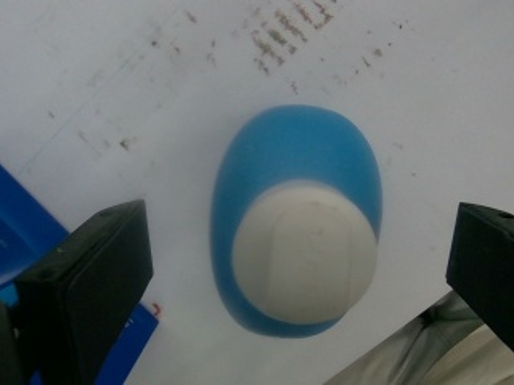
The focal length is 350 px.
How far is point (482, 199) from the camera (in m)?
0.27
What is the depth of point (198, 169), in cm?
26.3
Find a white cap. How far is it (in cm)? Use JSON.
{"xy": [304, 249], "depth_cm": 7.0}
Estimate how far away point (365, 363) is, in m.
0.44
